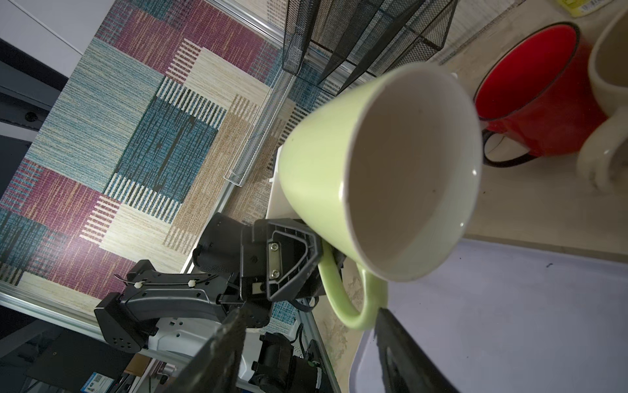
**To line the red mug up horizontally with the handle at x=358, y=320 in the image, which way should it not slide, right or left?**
Right.

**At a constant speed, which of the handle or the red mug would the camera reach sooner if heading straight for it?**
The handle.

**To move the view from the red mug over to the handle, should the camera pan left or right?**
Left.

